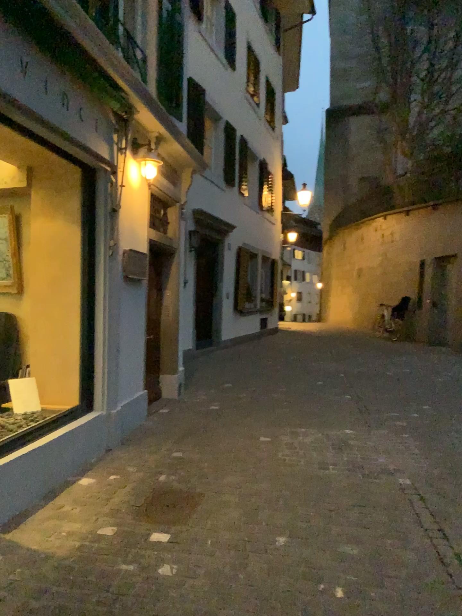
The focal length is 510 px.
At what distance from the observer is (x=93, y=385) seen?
4.30 m

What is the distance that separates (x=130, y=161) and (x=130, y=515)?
10.3 ft

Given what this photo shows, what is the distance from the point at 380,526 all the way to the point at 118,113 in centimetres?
369

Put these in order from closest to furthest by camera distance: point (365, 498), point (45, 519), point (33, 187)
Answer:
point (45, 519) → point (365, 498) → point (33, 187)

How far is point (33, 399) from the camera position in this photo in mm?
4379

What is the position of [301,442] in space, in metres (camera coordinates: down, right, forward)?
(1.31, 0.65, 4.72)

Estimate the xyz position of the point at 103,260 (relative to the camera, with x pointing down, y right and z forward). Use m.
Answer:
(-0.35, -1.07, 4.32)

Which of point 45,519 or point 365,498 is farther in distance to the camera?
point 365,498

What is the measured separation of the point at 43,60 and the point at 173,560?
2995mm

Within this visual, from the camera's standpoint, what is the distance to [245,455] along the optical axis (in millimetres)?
4340

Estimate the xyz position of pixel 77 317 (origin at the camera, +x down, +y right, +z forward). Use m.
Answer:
(0.14, -1.29, 4.30)

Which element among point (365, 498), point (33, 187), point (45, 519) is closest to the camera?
point (45, 519)

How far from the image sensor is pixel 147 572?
2492mm

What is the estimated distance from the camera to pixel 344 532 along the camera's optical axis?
3.00 metres

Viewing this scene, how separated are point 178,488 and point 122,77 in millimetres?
3155

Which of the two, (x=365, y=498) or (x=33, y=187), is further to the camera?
(x=33, y=187)

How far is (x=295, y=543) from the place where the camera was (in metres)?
2.83

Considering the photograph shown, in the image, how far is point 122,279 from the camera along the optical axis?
4.95 m

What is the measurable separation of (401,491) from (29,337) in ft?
11.2

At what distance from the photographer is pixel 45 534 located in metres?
2.84

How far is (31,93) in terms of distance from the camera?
3.06 m

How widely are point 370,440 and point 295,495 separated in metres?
1.61
